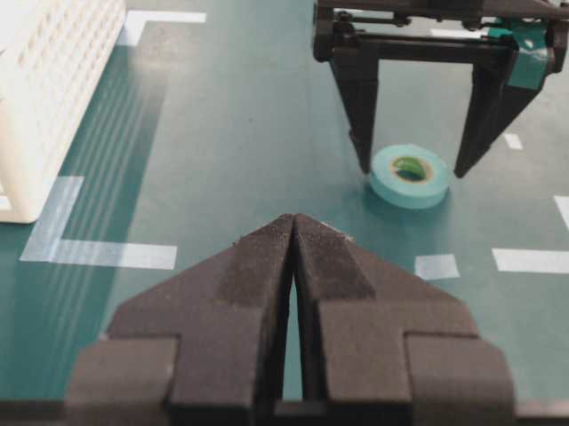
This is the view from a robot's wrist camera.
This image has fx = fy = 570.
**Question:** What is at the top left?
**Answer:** It is a white basket or bin with small holes in its side.

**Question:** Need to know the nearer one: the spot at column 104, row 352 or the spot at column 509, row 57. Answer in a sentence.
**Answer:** The closer one is the spot at column 104, row 352.

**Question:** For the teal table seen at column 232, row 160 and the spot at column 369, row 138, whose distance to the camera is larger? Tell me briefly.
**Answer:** The teal table seen at column 232, row 160, by depth.

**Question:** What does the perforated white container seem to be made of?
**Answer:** Plastic

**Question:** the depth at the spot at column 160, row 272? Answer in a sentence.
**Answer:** That's 322 mm.

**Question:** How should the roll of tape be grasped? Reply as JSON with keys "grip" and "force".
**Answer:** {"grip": "pinch the outer rim from opposite sides", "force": "gentle but firm"}

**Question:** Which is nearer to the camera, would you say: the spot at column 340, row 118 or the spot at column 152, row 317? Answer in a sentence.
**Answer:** The spot at column 152, row 317 is the nearer one.

